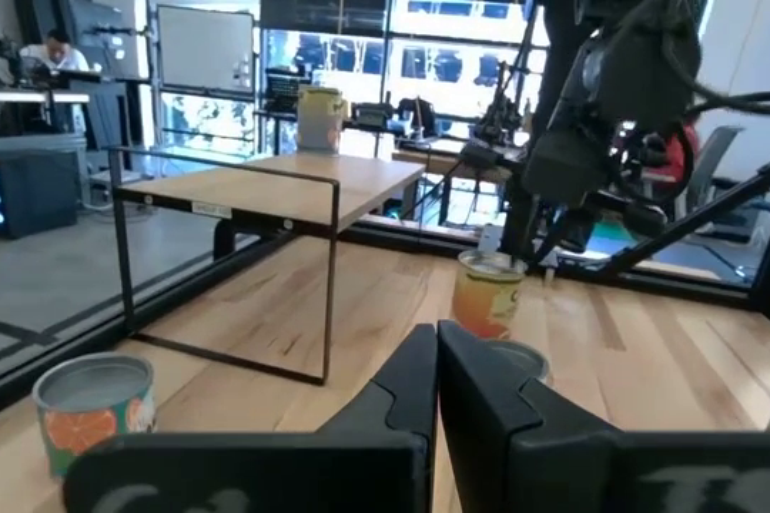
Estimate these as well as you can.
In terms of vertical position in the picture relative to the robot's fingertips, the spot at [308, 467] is further down.
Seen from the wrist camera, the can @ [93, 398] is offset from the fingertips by 8.0 inches to the left.
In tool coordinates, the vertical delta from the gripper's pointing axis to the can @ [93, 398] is 5.1 inches down.
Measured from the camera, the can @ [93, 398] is 11.7 inches away.
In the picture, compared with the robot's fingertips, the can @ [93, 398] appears lower.
